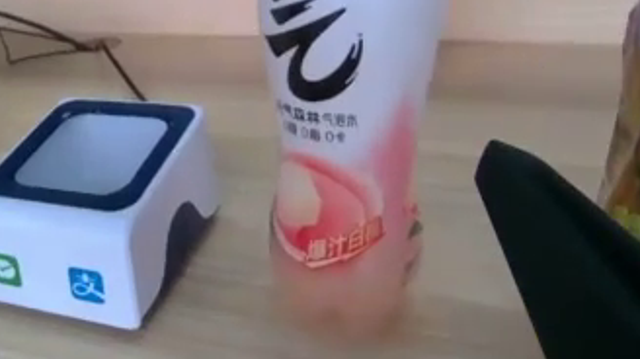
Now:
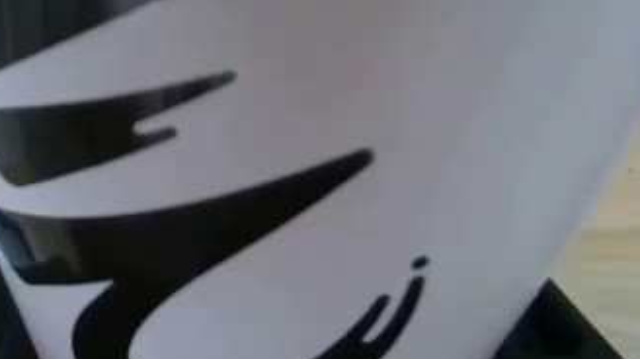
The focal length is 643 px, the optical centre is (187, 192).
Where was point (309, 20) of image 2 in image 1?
out of view
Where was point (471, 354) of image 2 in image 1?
[402, 42]
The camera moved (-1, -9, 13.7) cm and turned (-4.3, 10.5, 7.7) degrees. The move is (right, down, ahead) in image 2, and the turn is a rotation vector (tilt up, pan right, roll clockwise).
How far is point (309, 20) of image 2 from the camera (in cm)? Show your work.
In image 1: out of view, so can't triangulate
Depth: about 5.0 cm
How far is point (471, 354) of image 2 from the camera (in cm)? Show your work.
In image 1: (402, 42)
Lens distortion: small
Without the rotation = (402, 42) rotated by (4.3, -10.5, -7.7) degrees = (256, -22)
Shift in y = -22 - 354 = -376 px
Pixels from centre = -22 - 192 = -214 px
Depth = (focal length * move down - pixels from centre * move ahead) / shift = (643 * (-9) - (-214) * 13.7) / (-376) = (-5787 - (-2931.8)) / (-376) = -2855.2 / (-376) = 7.6 cm
